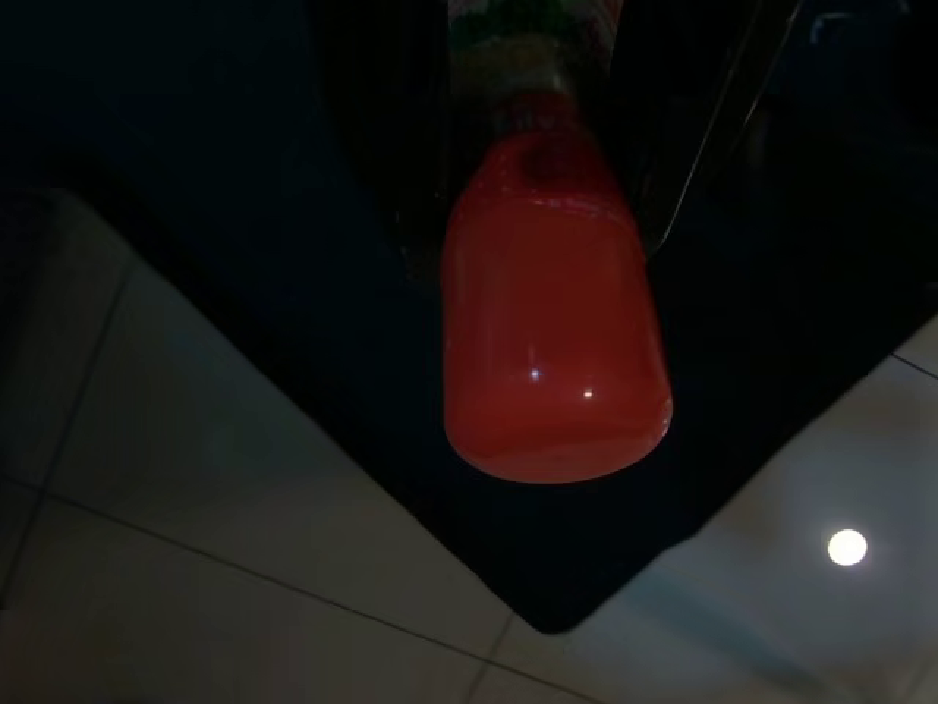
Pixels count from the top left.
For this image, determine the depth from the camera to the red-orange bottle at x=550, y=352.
0.062 m
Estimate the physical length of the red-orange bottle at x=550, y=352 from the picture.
0.052 m
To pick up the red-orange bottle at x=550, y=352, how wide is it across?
0.024 m
